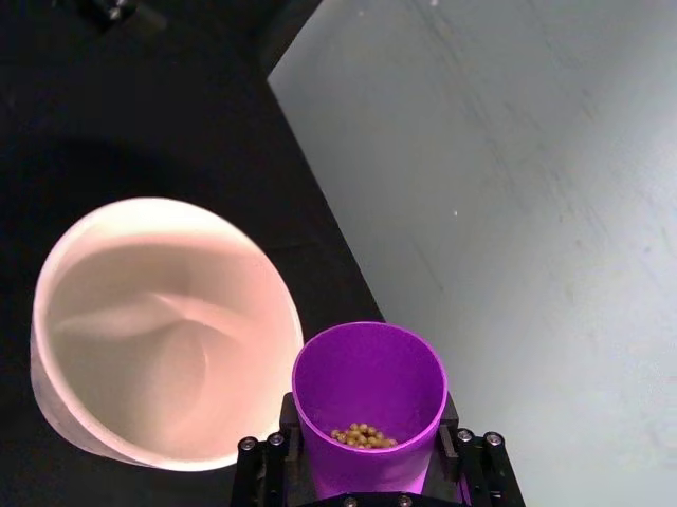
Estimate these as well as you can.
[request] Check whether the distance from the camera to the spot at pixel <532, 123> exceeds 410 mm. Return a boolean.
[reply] true
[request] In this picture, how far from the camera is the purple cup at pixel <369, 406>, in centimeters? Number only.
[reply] 16.9
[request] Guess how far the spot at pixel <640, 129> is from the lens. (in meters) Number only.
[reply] 0.553
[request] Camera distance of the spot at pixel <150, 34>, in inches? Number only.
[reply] 9.8
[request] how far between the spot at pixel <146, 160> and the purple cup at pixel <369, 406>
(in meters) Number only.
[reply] 0.262
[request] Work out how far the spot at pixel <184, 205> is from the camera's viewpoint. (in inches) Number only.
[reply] 8.8
